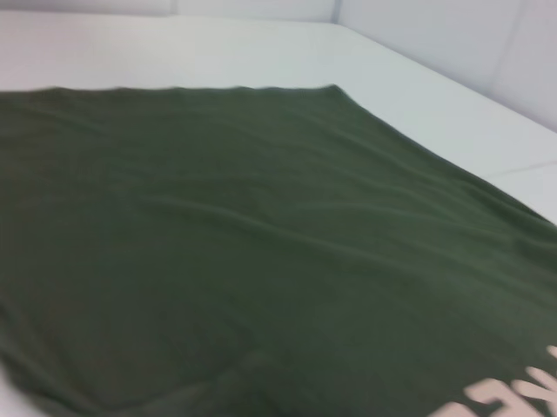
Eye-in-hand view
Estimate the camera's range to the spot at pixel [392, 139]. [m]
0.642 m
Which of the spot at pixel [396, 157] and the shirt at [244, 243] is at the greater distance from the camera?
The spot at pixel [396, 157]
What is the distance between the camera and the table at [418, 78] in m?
0.906 m
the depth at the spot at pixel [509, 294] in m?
0.419 m
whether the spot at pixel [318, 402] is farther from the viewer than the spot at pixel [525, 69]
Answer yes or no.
No
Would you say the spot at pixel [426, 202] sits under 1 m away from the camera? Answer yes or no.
Yes
